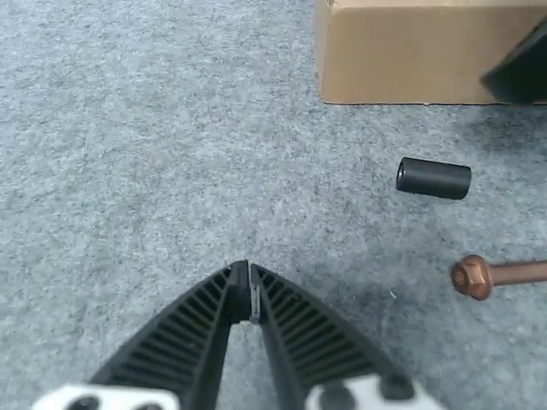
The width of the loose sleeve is 0.7 inches.
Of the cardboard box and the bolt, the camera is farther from the cardboard box.
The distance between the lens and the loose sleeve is 8.0 inches.
